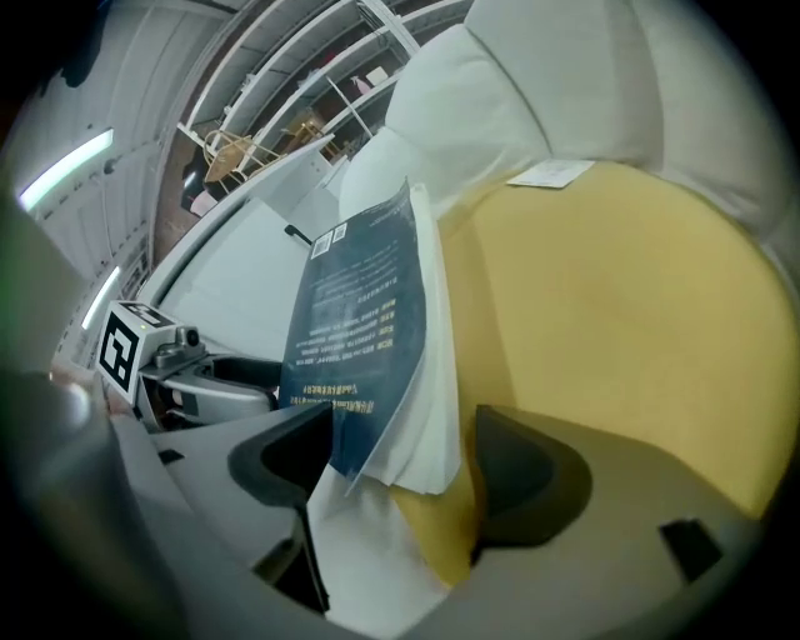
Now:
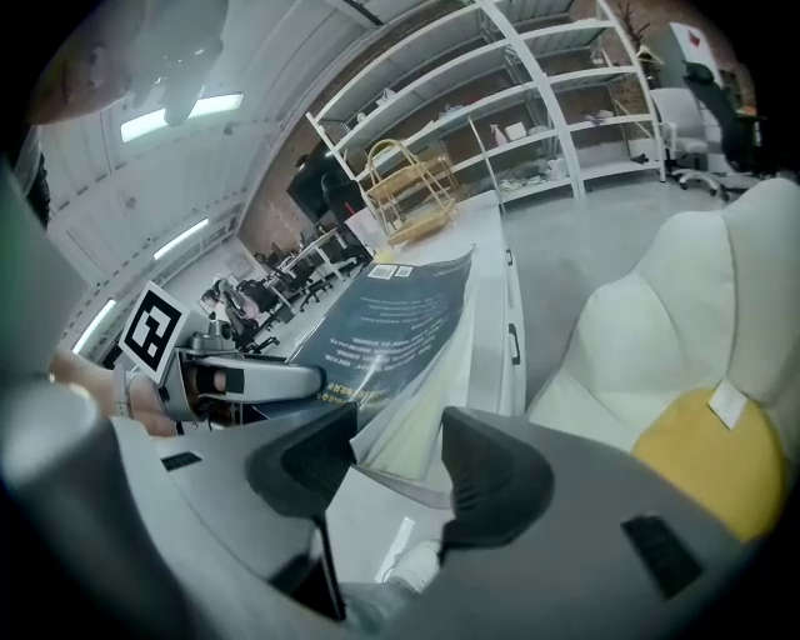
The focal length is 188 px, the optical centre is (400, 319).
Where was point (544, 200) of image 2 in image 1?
hidden
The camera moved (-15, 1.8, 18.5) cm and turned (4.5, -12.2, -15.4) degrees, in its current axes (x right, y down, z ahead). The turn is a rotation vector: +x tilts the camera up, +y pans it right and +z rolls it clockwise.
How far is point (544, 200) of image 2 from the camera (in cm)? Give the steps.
Match in image 1: hidden, so can't triangulate
Depth ≈ 148.4 cm
